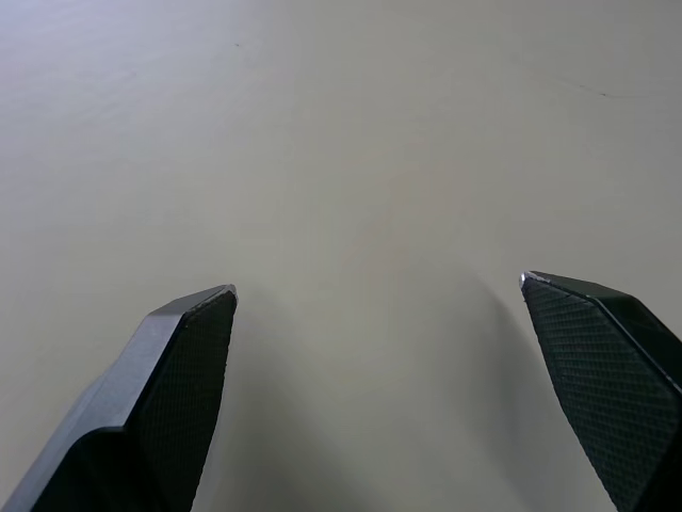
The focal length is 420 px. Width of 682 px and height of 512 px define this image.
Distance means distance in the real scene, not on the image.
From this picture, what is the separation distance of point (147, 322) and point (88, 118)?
10.9 cm

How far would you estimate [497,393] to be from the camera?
10.1 cm

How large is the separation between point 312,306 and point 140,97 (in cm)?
10.5

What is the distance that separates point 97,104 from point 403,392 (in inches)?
5.56

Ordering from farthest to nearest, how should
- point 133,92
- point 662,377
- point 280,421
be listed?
point 133,92
point 280,421
point 662,377

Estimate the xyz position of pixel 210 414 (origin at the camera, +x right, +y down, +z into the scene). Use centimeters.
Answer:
(-2.6, 3.2, 8.2)

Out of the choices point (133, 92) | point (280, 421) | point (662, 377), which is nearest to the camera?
point (662, 377)

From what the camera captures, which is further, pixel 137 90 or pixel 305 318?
pixel 137 90

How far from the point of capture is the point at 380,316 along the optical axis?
0.363 feet

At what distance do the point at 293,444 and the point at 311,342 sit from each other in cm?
2.4

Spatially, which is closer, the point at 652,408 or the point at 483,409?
the point at 652,408

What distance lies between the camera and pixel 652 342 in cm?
6.3

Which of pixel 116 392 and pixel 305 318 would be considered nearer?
pixel 116 392

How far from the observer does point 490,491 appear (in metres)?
0.090

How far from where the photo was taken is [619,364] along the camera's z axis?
0.216 feet

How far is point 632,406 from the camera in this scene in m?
0.064

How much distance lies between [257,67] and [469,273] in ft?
0.368

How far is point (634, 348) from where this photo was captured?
6.3 centimetres

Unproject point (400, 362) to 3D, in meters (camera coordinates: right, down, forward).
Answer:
(0.014, 0.027, 0.105)

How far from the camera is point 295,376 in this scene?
0.330 feet

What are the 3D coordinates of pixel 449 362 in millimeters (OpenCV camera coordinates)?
(27, 27, 105)

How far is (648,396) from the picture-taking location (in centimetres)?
6.1

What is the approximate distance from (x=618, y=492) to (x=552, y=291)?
37mm
